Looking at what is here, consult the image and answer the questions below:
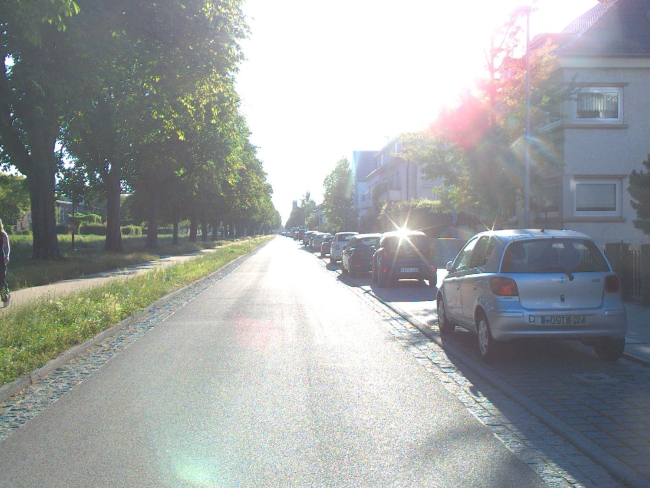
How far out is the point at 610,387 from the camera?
6962 mm

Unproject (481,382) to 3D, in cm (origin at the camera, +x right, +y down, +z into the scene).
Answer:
(161, 136, 733)

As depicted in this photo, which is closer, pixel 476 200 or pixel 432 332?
pixel 432 332

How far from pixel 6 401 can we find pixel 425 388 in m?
3.99

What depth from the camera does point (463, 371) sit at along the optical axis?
797cm

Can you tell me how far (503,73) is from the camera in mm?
24955

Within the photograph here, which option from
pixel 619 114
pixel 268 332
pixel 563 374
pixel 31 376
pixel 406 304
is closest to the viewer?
pixel 31 376

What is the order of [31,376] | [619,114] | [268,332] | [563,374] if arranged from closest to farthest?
[31,376]
[563,374]
[268,332]
[619,114]

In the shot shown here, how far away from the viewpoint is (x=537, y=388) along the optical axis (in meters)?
7.54

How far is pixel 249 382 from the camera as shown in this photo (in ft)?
22.9

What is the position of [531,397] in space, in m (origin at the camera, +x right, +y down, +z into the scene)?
(1.92, 1.36, 6.61)

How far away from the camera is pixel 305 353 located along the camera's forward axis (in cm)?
865

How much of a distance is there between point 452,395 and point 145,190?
4563cm

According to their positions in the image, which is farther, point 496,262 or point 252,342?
point 252,342

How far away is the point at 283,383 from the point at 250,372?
24.1 inches

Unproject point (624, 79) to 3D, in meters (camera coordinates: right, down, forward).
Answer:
(10.39, -5.45, 24.62)

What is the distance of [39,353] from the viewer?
7934 millimetres

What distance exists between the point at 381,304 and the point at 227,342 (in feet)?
19.0

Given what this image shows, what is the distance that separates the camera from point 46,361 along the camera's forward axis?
7.66 meters

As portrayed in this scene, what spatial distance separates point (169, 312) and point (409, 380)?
6902 mm

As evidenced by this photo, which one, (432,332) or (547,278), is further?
(432,332)

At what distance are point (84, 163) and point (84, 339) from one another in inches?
1191

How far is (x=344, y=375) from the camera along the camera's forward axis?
7484 mm
